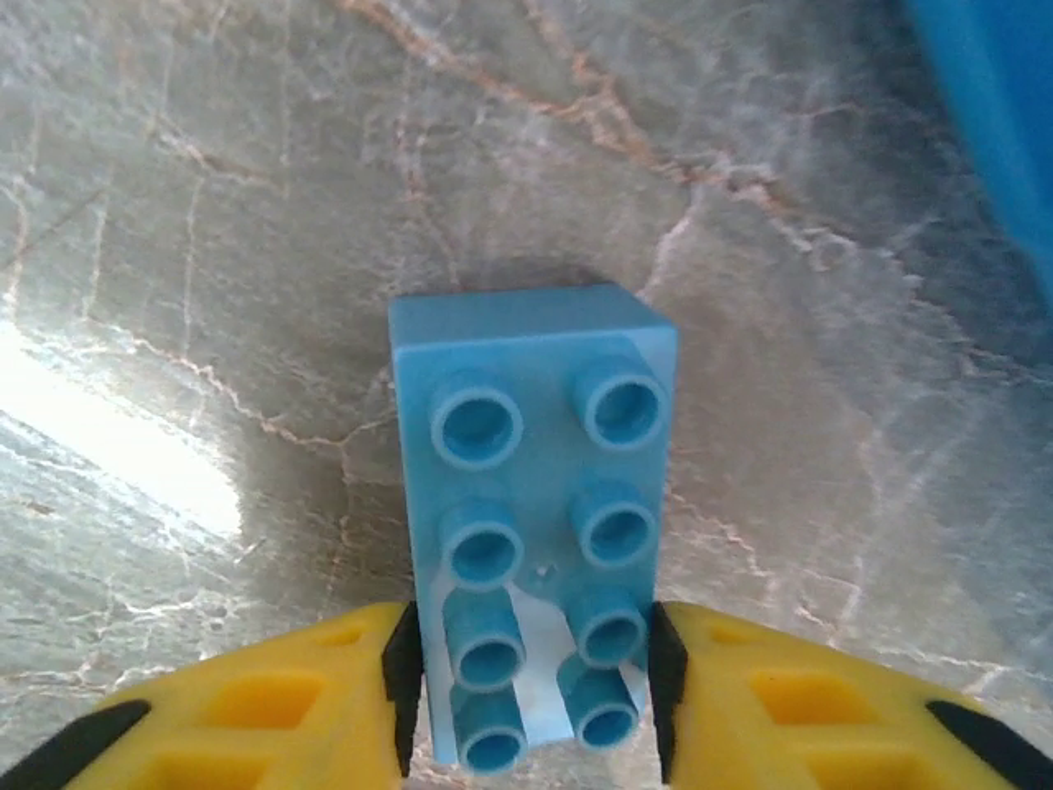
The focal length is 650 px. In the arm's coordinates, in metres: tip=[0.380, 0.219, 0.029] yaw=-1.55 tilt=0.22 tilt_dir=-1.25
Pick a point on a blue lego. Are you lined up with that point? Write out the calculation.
Blue lego: pixel (535, 394)
Going straight down, the gripper lands at: (535, 631)
Gap right in the picture ~ -0.001 m
Gap up in the picture ~ 0.040 m
Picture right, in the arm's axes = (cos(yaw), sin(yaw)) = (cos(-1.55), sin(-1.55)) = (0.021, -1.000)
Picture up, in the arm's axes = (-sin(yaw), cos(yaw)) = (1.000, 0.021)
Move = gap right * picture right + gap up * picture up = -0.001 * (0.021, -1.000) + 0.040 * (1.000, 0.021) = (0.040, 0.002) m
New position = tip + move = (0.380, 0.219) + (0.040, 0.002) = (0.420, 0.221) m
Distance to move = sqrt(0.040**2 + 0.002**2) = 0.040 m
Lined up (within 0.02 m)? 0.040 >= 0.02, so no
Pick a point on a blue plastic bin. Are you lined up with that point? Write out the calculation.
Blue plastic bin: pixel (989, 45)
Going straight down, the gripper lands at: (535, 631)
Gap right in the picture ~ 0.039 m
Gap up in the picture ~ 0.075 m
Picture right, in the arm's axes = (cos(yaw), sin(yaw)) = (cos(-1.55), sin(-1.55)) = (0.021, -1.000)
Picture up, in the arm's axes = (-sin(yaw), cos(yaw)) = (1.000, 0.021)
Move = gap right * picture right + gap up * picture up = 0.039 * (0.021, -1.000) + 0.075 * (1.000, 0.021) = (0.076, -0.037) m
New position = tip + move = (0.380, 0.219) + (0.076, -0.037) = (0.456, 0.182) m
Distance to move = sqrt(0.076**2 + (-0.037)**2) = 0.085 m
Lined up (within 0.02 m)? 0.085 >= 0.02, so no
